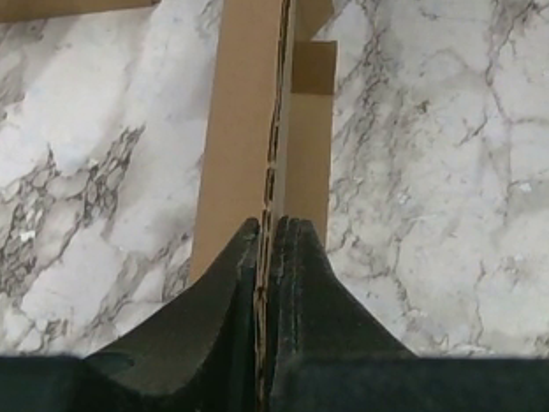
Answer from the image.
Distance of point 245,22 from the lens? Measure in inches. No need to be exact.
12 inches

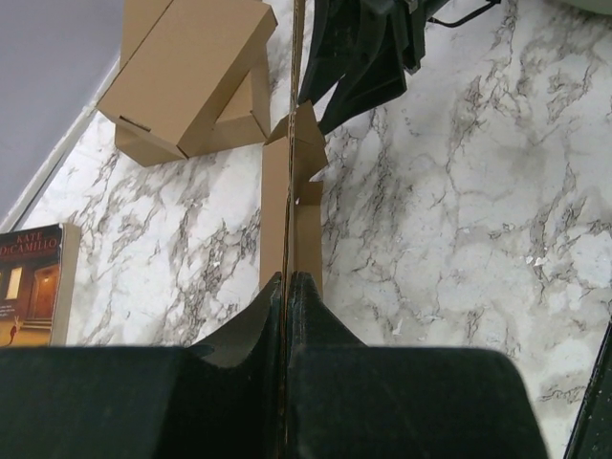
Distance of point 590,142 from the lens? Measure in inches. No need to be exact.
16 inches

